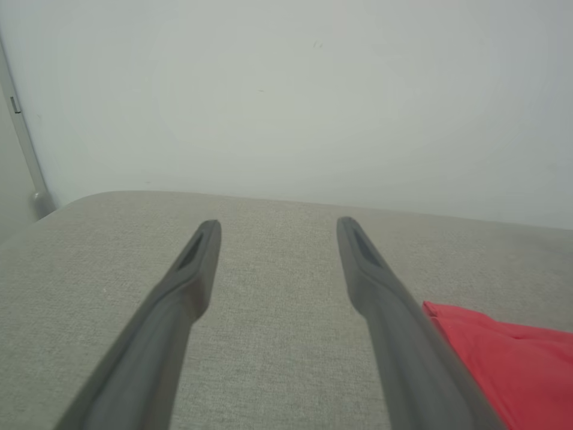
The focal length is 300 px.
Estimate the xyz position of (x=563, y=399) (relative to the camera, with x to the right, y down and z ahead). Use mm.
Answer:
(186, 125, 186)

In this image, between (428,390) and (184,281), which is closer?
(428,390)

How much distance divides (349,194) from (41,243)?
22.14 inches

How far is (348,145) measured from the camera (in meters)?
0.634

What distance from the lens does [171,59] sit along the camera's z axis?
1.923 ft

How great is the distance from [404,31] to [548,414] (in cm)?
58.8

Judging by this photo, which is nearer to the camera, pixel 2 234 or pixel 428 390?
pixel 428 390

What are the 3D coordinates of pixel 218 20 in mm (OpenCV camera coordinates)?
(-130, -371, 547)

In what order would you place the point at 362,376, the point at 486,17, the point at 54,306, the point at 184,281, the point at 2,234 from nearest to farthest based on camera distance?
the point at 184,281
the point at 362,376
the point at 54,306
the point at 486,17
the point at 2,234

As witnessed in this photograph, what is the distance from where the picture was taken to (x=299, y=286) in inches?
12.21

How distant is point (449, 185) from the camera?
2.154ft

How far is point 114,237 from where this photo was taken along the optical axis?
0.378m

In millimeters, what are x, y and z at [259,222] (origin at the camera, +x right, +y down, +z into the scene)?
(-39, 10, 432)

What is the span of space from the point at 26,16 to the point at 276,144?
1.879 feet

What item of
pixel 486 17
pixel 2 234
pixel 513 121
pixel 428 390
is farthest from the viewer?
pixel 2 234

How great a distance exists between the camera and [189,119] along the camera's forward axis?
2.104 feet

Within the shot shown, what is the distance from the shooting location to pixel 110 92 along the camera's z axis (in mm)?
628

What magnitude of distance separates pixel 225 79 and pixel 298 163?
23.2 cm

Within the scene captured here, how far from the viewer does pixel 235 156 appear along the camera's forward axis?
2.202 feet

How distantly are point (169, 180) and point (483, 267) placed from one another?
2.157 ft

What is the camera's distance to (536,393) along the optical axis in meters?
0.192

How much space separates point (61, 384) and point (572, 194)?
3.103 feet

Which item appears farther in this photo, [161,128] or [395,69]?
[161,128]
